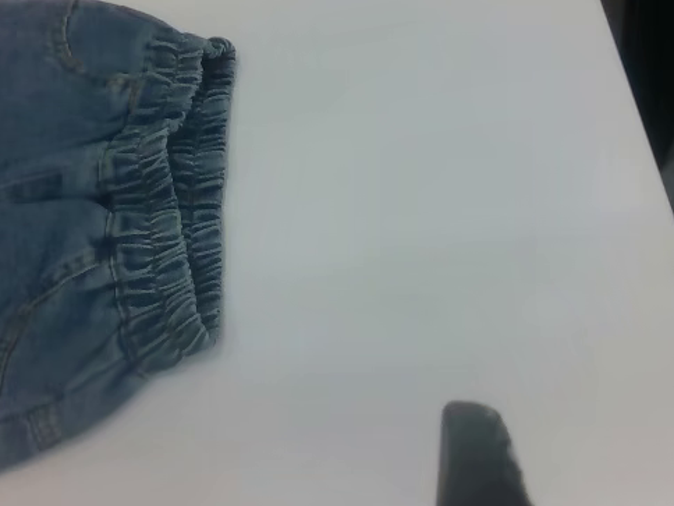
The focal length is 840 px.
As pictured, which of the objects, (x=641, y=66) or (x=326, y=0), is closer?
(x=326, y=0)

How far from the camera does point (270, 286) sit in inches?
18.78

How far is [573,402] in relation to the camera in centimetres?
42.7

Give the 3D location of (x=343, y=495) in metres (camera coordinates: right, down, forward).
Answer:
(0.003, 0.117, 0.415)

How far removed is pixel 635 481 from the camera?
40.5 cm

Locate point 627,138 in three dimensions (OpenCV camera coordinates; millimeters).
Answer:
(171, -68, 504)

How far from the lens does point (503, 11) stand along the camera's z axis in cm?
56.5

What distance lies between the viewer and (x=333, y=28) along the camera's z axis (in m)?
0.572

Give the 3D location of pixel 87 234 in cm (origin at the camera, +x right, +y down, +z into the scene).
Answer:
(-14.5, -1.1, 48.9)

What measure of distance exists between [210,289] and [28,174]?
148 millimetres

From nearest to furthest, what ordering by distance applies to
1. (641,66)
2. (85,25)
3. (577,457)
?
(577,457) < (85,25) < (641,66)

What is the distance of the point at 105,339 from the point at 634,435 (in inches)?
10.77

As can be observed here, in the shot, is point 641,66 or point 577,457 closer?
point 577,457

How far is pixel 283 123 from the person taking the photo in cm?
53.4

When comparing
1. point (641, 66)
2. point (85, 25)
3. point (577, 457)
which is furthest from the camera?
point (641, 66)

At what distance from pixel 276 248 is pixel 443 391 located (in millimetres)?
127

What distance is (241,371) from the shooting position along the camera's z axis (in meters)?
0.453

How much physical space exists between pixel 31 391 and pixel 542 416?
263 millimetres

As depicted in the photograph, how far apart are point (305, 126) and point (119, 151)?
11.7 cm

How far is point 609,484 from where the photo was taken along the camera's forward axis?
0.405m

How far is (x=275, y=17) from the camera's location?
1.912 ft

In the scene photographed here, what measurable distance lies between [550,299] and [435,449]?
0.104 m
